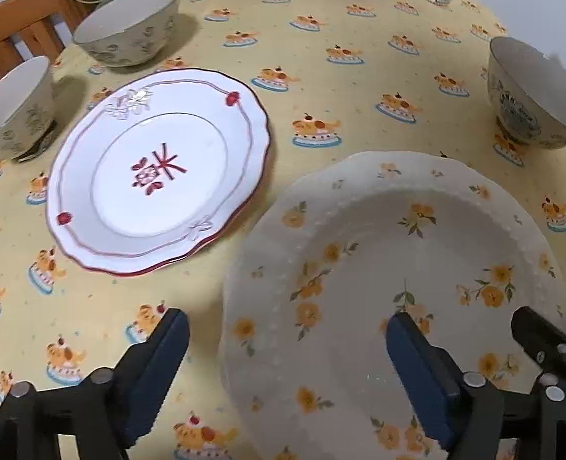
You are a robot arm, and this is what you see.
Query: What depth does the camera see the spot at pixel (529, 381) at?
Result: Around 4.7 inches.
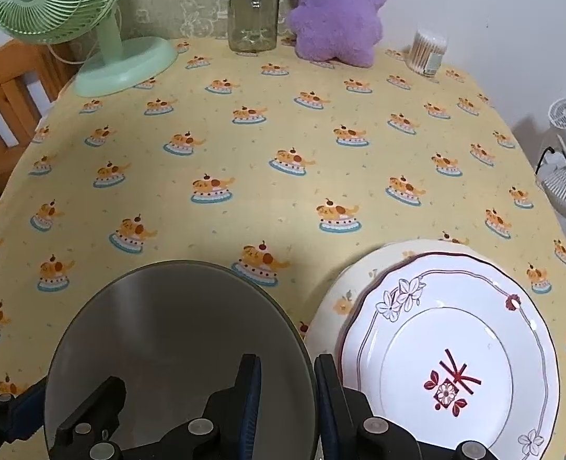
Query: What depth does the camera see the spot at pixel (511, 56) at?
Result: Around 18.6 inches.
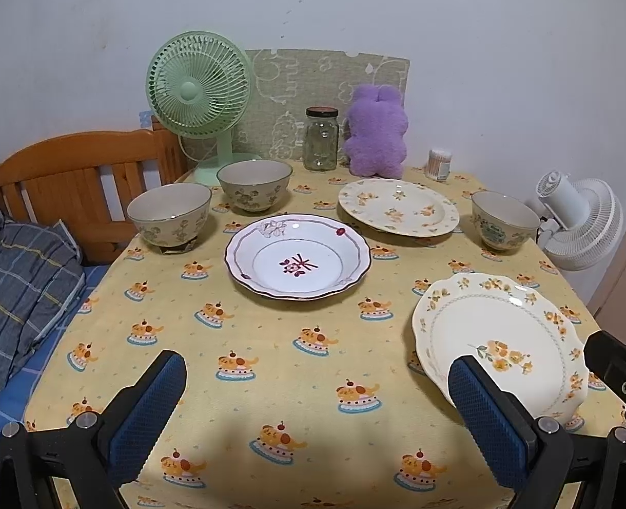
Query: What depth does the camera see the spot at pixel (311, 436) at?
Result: Around 8.7 inches.
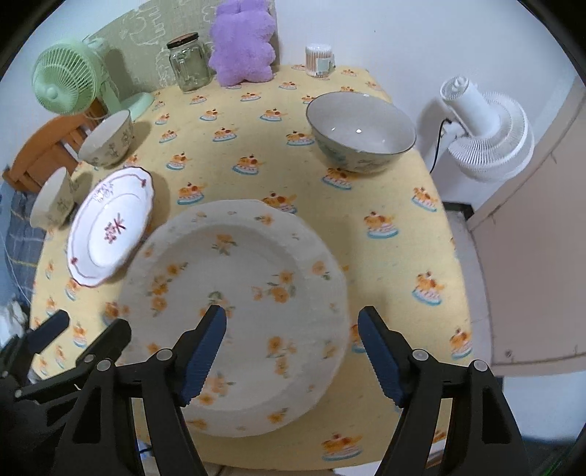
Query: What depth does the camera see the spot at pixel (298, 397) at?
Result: Around 5.4 inches.
